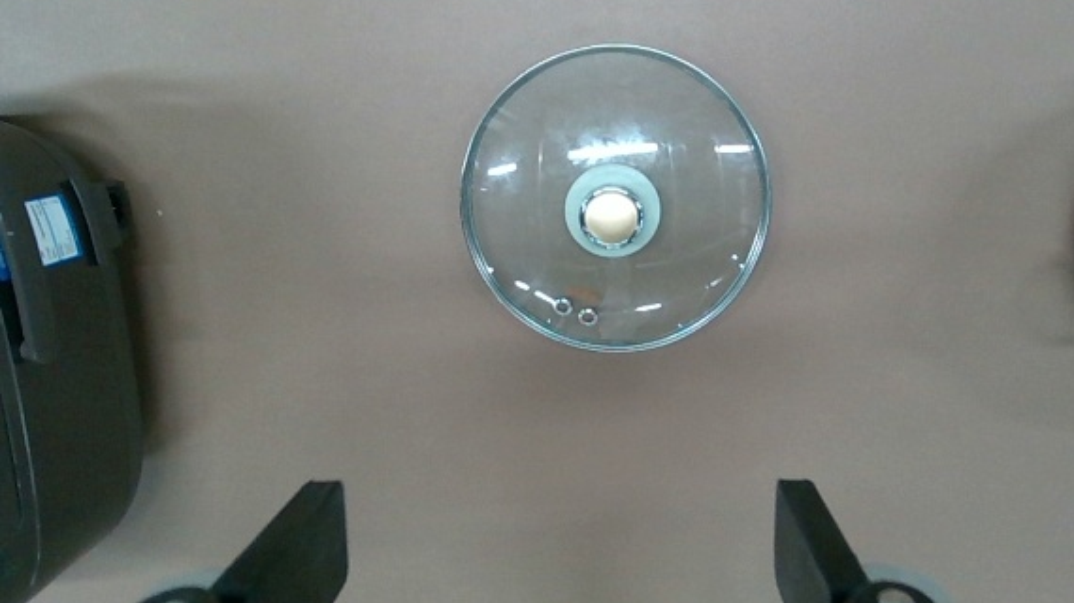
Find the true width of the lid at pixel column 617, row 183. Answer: 9.3 inches
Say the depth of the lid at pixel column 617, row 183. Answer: 21.2 inches
